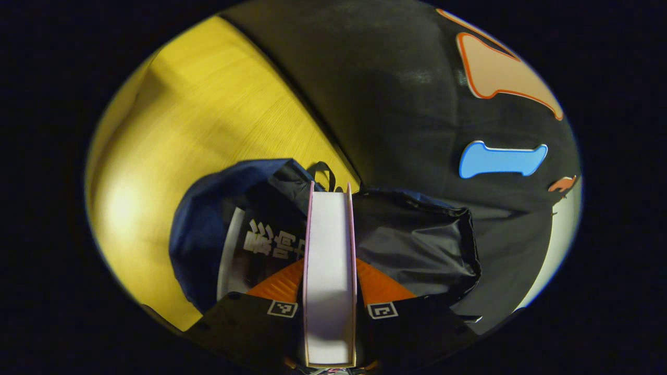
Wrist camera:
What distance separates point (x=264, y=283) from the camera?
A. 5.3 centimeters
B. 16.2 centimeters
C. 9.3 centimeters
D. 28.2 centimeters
C. 9.3 centimeters
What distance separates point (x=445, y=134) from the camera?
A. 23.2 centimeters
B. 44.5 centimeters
A. 23.2 centimeters
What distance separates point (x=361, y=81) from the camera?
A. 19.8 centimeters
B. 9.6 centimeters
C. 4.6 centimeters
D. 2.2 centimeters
A. 19.8 centimeters
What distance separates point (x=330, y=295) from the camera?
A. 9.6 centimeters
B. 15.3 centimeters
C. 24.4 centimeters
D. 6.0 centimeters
A. 9.6 centimeters
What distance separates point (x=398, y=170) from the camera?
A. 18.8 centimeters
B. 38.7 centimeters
B. 38.7 centimeters
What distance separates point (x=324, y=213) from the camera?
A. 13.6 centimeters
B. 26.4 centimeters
A. 13.6 centimeters
